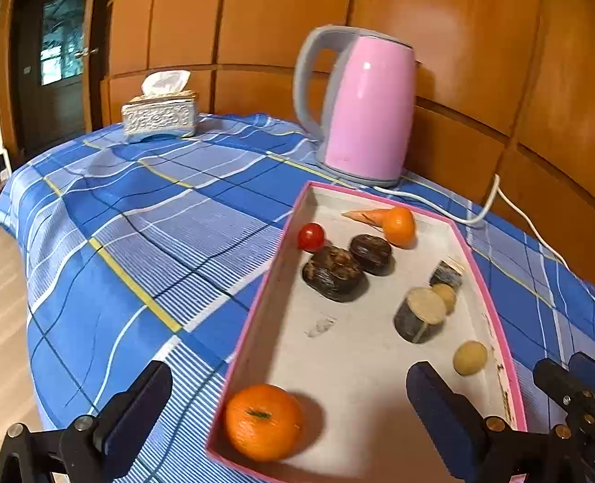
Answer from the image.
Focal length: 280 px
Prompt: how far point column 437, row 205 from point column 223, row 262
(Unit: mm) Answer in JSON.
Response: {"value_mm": 362}

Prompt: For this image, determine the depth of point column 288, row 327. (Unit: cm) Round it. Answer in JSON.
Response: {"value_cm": 19}

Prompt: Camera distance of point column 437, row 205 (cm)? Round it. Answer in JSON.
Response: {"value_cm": 43}

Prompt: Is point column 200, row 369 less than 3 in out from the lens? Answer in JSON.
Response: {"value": false}

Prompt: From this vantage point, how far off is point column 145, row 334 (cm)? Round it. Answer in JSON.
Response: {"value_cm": 17}

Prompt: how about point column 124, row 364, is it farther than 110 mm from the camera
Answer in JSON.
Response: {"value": true}

